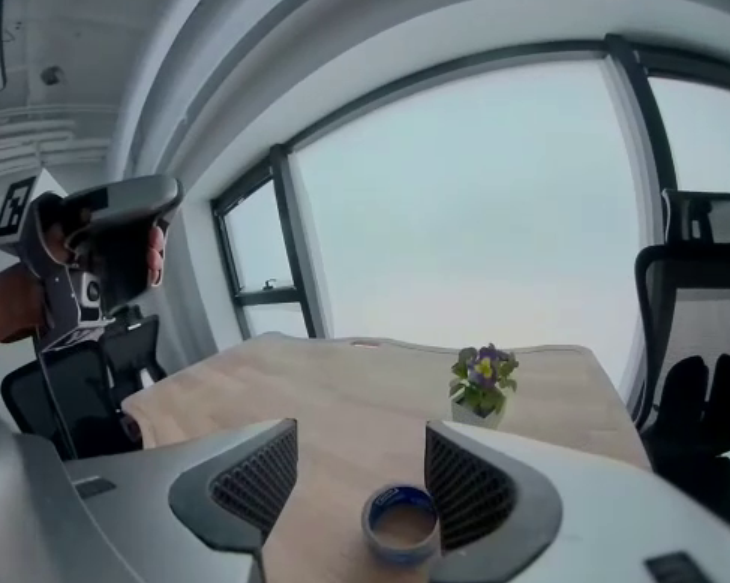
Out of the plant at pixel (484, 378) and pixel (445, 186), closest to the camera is the plant at pixel (484, 378).
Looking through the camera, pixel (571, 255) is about 65.3 cm away.
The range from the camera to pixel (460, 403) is 28.9 cm.
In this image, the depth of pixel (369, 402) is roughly 42.9 cm.
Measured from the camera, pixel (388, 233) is 100.8 cm away.
